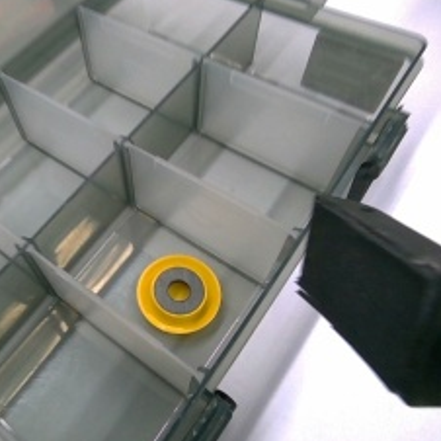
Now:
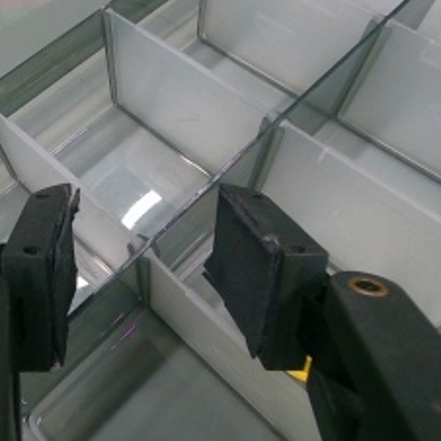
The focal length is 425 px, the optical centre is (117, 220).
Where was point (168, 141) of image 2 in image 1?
[70, 166]
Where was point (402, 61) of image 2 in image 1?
[221, 87]
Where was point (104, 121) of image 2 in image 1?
[20, 156]
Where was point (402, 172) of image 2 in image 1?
[249, 167]
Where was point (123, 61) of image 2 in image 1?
[21, 109]
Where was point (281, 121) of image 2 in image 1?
[125, 143]
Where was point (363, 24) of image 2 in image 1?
[189, 63]
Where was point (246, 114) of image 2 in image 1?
[105, 140]
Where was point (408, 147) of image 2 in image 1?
[249, 147]
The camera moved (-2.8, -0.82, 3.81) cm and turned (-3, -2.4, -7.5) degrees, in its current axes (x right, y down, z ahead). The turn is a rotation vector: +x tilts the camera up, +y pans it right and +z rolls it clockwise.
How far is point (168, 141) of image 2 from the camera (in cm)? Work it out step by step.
Same point in image 1: (70, 166)
Lens distortion: small
Without the rotation = (70, 166) rotated by (3, 2.4, 7.5) degrees = (97, 139)
Parallax in x = 97 - 168 = -71 px
Pixels from centre = 97 - 117 = -20 px
Depth = (focal length · move right - pixels from centre · move ahead) / parallax = (425 · (-2.8) - (-20) · 3.81) / (-71) = (-1190 - (-76.2)) / (-71) = -1113.8 / (-71) = 15.7 cm
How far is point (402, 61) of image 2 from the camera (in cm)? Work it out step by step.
Same point in image 1: (221, 87)
Lens distortion: small
Without the rotation = (221, 87) rotated by (3, 2.4, 7.5) degrees = (261, 77)
Parallax in x = 261 - 402 = -141 px
Pixels from centre = 261 - 117 = 144 px
Depth = (focal length · move right - pixels from centre · move ahead) / parallax = (425 · (-2.8) - 144 · 3.81) / (-141) = (-1190 - 548.64) / (-141) = -1738.64 / (-141) = 12.3 cm
